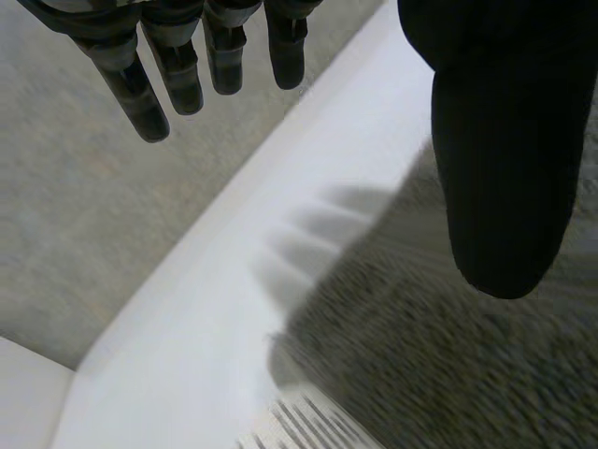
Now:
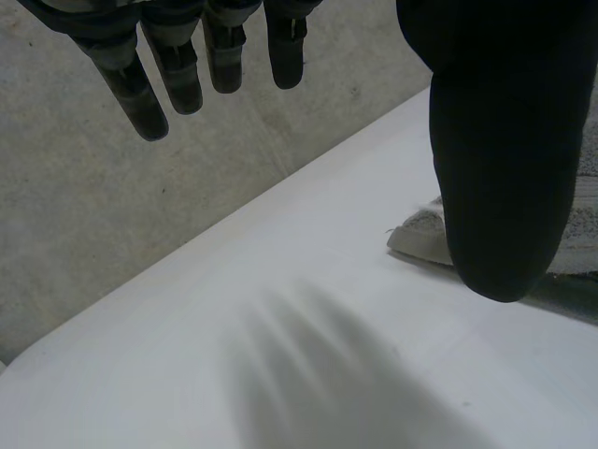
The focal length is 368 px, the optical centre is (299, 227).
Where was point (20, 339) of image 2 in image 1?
[79, 340]
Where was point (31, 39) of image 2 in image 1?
out of view
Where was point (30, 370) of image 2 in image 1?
[98, 371]
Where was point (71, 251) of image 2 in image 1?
[99, 232]
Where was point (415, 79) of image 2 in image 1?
out of view
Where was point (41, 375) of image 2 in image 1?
[110, 373]
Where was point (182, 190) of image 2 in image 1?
[200, 129]
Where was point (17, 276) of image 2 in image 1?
[51, 275]
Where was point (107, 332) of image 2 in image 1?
[167, 308]
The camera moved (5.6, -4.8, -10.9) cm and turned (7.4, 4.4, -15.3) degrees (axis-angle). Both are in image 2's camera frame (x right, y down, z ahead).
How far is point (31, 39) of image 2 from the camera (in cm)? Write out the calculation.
Same point in image 1: out of view, so can't triangulate
Estimated depth ≈ 52.9 cm
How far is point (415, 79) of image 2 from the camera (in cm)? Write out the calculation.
Same point in image 1: out of view, so can't triangulate
Estimated depth ≈ 79.4 cm
